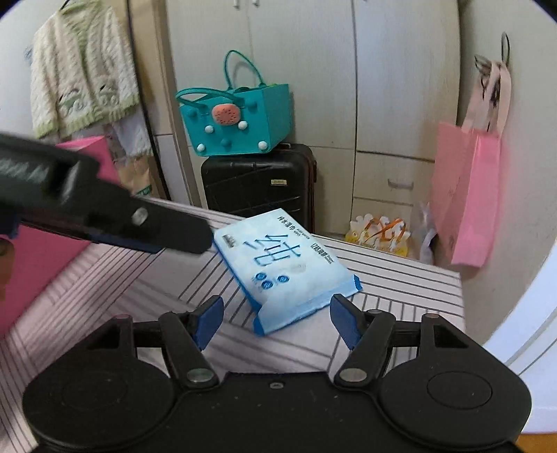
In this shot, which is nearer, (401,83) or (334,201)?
(401,83)

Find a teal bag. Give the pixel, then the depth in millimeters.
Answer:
(236, 122), 720 millimeters

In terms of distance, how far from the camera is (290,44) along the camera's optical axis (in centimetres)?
68.7

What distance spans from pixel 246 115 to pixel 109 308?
0.680 meters

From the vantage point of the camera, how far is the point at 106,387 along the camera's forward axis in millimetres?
45

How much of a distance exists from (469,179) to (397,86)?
1.605ft

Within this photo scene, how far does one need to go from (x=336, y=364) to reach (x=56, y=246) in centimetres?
30.4

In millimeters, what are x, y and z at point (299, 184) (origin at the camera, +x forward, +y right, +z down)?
(794, 74, -178)

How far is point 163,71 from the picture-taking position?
3.194 feet

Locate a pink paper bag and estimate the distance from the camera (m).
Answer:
(466, 198), 0.404 m

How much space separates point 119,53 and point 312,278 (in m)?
1.306

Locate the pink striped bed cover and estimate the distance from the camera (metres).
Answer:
(139, 289), 0.213 metres

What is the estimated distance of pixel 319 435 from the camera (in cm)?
3.8

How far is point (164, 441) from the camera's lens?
0.035 metres

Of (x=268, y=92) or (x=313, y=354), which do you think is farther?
(x=268, y=92)

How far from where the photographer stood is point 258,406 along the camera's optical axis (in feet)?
0.154

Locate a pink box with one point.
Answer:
[38, 261]

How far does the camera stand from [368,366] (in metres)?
0.058

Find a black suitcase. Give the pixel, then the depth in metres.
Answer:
(257,188), 0.826 metres

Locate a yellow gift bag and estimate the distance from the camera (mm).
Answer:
(379,233), 934 mm

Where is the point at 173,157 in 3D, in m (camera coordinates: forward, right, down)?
(1.277, -0.554, -0.454)

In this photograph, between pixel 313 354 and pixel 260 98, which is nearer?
pixel 313 354

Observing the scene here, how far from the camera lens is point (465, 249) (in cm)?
43.9
